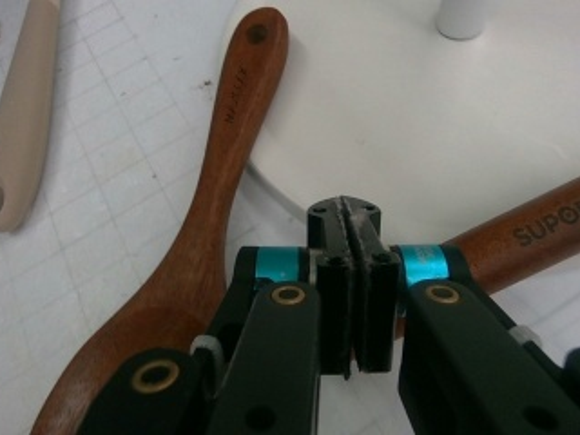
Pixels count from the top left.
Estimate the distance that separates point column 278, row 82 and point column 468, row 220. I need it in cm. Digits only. 8.8
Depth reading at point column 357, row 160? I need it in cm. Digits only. 14.3
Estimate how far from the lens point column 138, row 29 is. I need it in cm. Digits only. 21.4
